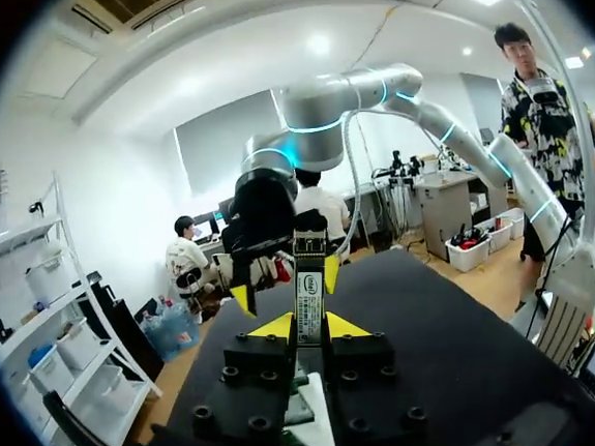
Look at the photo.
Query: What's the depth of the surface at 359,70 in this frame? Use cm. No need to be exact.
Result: Approximately 38 cm.
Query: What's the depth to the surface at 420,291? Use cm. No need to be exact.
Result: About 45 cm from the camera.
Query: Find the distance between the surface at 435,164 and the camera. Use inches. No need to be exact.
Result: I'd estimate 93 in.
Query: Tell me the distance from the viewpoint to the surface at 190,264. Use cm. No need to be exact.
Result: The camera is 209 cm from the surface at 190,264.
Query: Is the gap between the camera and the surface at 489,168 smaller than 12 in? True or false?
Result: False
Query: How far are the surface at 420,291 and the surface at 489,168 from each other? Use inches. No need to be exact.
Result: Around 17 in.
